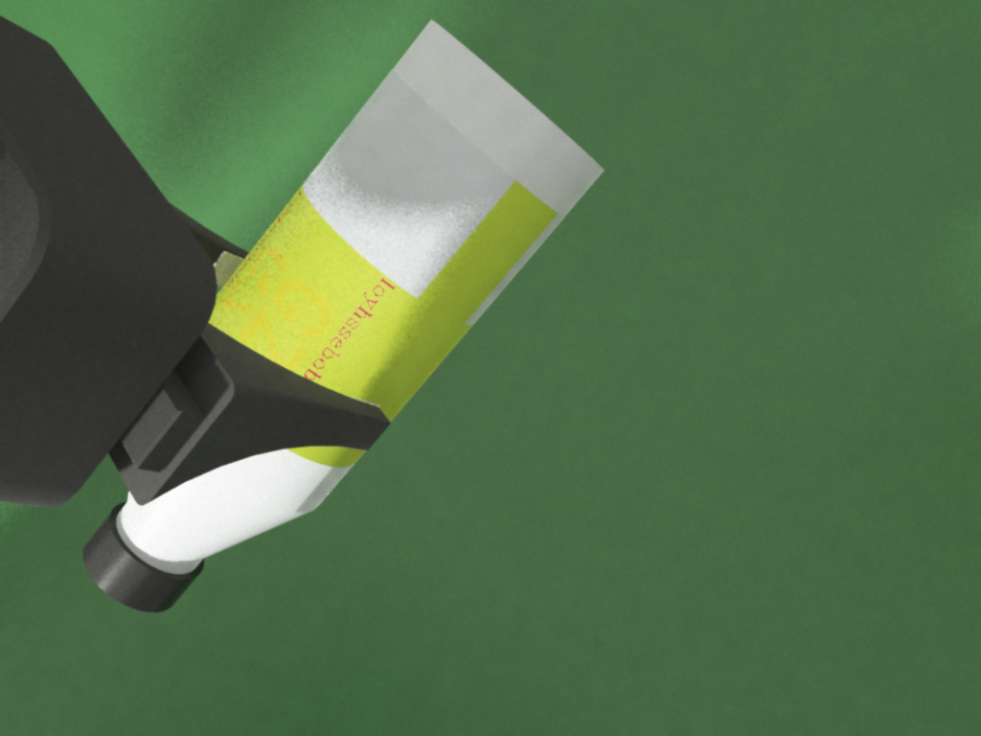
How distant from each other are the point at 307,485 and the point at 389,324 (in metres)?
0.050

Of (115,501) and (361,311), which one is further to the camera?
(115,501)

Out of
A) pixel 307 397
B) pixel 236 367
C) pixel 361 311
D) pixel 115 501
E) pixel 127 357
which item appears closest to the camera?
pixel 127 357

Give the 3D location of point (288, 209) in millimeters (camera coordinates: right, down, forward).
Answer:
(-50, -39, 245)

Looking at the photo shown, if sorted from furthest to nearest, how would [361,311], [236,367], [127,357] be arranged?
[361,311] > [236,367] > [127,357]

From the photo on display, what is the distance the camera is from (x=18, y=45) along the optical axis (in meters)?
0.193

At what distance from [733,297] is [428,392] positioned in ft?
1.456

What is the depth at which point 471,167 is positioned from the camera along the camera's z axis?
22.5 centimetres

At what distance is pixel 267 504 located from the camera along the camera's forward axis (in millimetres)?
250

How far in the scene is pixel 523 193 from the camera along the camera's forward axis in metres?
0.230

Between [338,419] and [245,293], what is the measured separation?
0.137ft

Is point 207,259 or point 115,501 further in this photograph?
point 115,501

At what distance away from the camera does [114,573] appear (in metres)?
0.265

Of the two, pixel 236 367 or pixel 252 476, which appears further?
pixel 252 476

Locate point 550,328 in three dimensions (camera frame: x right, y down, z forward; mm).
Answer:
(84, -56, 1398)

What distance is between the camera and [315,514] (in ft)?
4.487

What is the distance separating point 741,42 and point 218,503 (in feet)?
4.597

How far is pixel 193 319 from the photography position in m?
0.165

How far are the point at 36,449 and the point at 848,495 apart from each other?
127.0cm

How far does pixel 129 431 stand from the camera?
0.173 meters

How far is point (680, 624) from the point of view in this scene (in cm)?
128.4

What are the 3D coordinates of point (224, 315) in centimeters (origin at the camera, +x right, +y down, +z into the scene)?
(-6.5, -1.3, 24.4)

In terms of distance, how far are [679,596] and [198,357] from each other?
119.2cm
